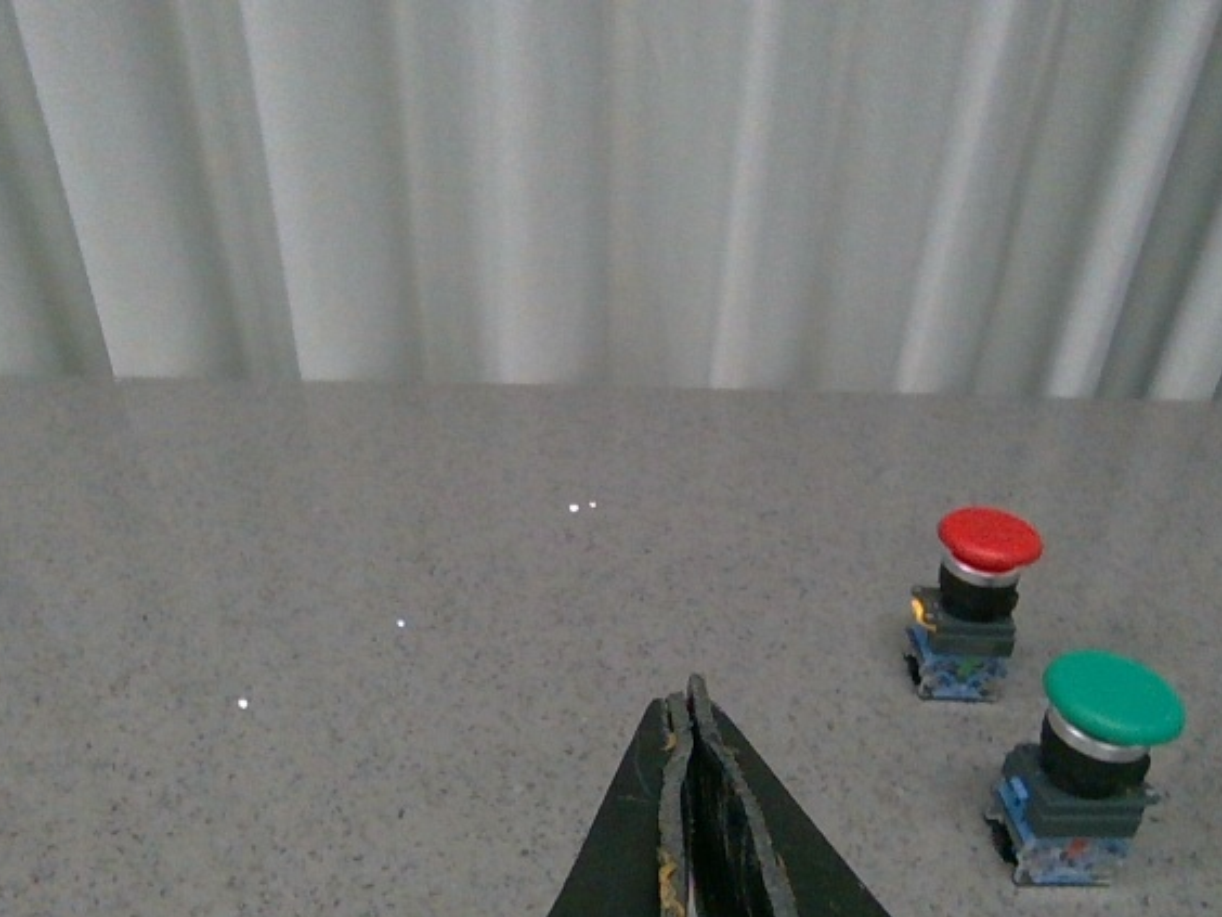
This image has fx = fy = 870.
Verify: width of the red button at column 991, row 540 > 70 mm?
Options: No | Yes
No

Let me know the depth of the red button at column 991, row 540.
Options: 533 mm | 324 mm
324 mm

